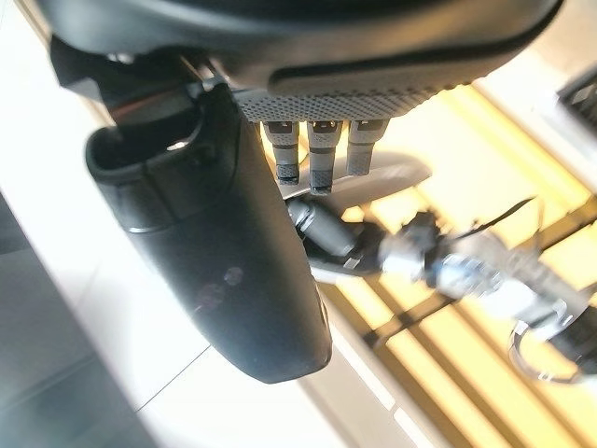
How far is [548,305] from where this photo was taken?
298mm

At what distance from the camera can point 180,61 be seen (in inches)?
1.89

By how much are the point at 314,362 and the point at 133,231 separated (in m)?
0.065

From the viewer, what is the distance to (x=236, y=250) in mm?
61

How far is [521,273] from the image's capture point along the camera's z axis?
29.9 centimetres

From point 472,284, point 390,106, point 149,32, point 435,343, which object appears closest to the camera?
point 149,32

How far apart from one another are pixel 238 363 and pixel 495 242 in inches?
12.51

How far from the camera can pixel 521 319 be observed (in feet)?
1.022

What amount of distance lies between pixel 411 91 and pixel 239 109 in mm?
39

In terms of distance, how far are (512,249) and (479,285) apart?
2.16 inches

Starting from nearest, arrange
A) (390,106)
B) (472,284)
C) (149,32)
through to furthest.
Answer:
(149,32) → (390,106) → (472,284)

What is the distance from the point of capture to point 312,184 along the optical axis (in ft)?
0.623

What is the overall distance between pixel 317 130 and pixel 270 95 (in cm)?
7.1

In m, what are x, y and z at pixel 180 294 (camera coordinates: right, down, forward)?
(-0.026, 0.014, 0.063)

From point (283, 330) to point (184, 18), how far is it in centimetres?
6.9

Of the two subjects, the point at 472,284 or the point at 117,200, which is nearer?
the point at 117,200

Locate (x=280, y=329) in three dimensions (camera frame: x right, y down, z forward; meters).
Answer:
(-0.005, 0.026, 0.076)

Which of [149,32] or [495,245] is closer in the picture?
[149,32]

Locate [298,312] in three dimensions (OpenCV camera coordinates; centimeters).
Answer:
(0.0, 2.2, 7.7)

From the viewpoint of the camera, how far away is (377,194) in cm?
33.8

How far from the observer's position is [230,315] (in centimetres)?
6.9

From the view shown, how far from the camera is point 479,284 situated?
0.976 feet

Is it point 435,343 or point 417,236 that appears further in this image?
point 435,343
